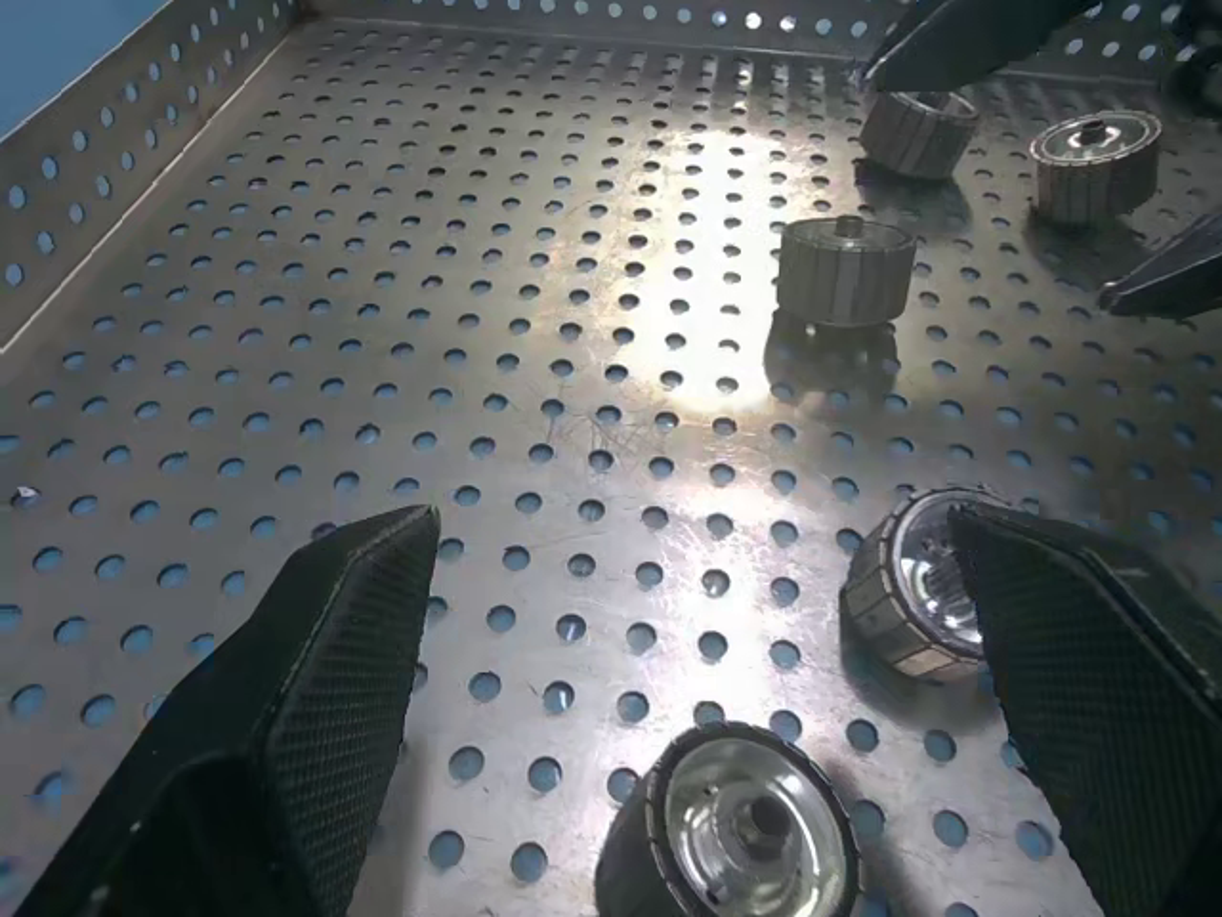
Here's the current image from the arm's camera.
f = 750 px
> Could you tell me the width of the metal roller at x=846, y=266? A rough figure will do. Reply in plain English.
In reality, the metal roller at x=846, y=266 is 4 cm wide.
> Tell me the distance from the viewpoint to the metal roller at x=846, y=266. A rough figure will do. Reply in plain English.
The metal roller at x=846, y=266 is at a depth of 20 cm.
